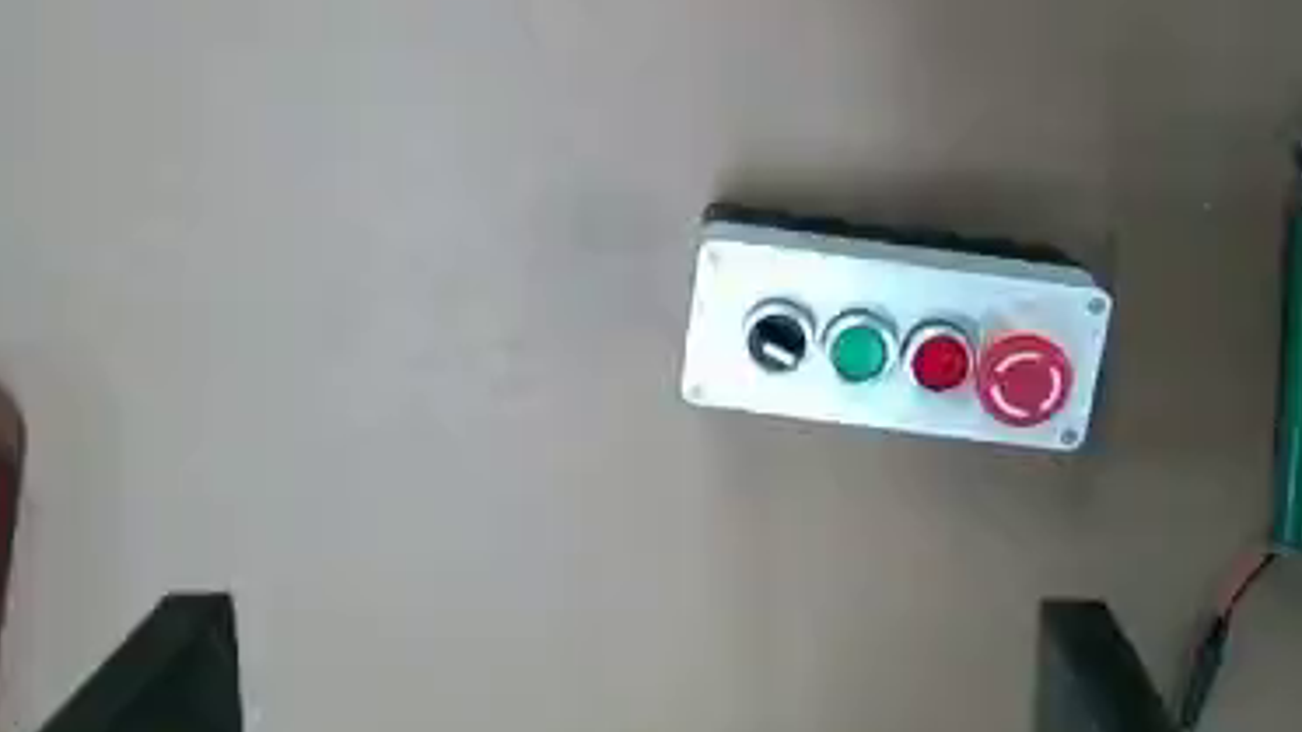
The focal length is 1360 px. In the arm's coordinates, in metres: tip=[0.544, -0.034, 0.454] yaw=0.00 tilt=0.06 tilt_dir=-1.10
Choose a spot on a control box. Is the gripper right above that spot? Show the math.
Control box: pixel (897, 344)
Where the gripper would land: (690, 110)
Error right in the image ≈ 0.084 m
Error up in the image ≈ -0.087 m
Image right, in the arm's axes = (cos(yaw), sin(yaw)) = (cos(0.00), sin(0.00)) = (1.000, 0.000)
Image up, in the arm's axes = (-sin(yaw), cos(yaw)) = (0.000, 1.000)
Move = error right * image right + error up * image up = 0.084 * (1.000, 0.000) + (-0.087) * (0.000, 1.000) = (0.084, -0.087) m
Goal = tip + move = (0.544, -0.034) + (0.084, -0.087) = (0.628, -0.121) m
Length of the move = sqrt(0.084^2 + (-0.087)^2) = 0.121 m
Lined up (within 0.02 m)? 0.121 >= 0.02, so no
